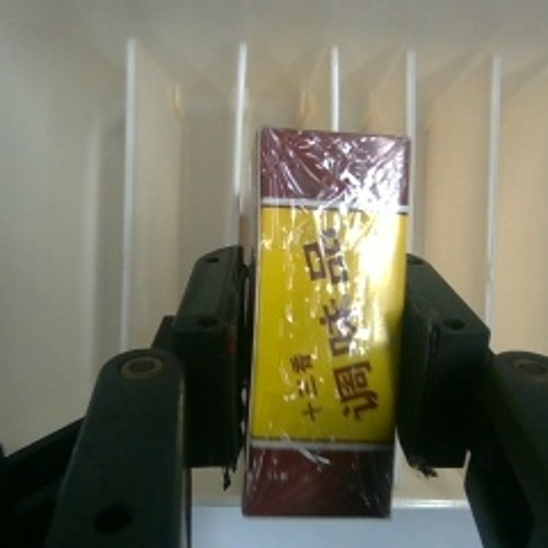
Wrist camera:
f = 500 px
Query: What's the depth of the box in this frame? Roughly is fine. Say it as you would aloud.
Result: seventy-eight millimetres
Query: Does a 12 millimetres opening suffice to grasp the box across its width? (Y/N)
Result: N
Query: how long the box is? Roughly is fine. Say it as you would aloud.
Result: sixty millimetres
